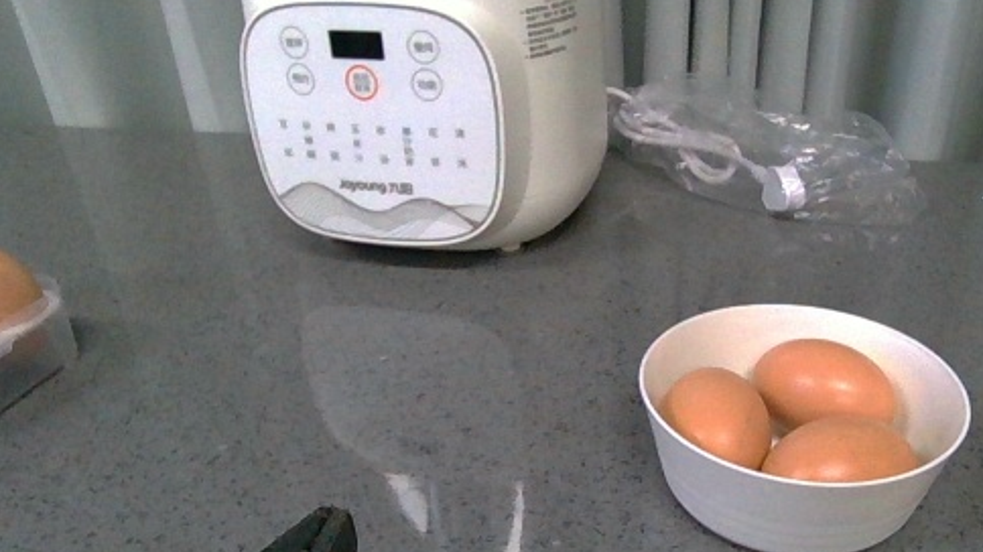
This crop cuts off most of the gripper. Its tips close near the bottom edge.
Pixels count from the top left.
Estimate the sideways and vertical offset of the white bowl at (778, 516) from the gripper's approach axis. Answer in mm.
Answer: It's 49 millimeters right and 109 millimeters down in the gripper's frame.
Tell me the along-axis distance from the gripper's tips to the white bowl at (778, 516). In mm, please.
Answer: About 124 millimeters along the axis.
